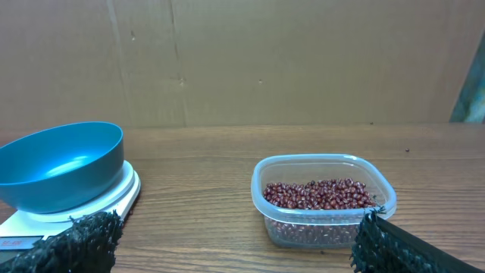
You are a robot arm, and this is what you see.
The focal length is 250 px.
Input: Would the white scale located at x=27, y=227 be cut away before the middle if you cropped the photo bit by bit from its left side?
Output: yes
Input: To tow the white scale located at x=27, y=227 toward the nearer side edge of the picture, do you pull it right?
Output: no
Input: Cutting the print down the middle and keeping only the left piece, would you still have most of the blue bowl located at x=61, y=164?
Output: yes
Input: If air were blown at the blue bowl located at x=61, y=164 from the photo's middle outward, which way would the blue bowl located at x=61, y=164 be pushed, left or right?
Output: left
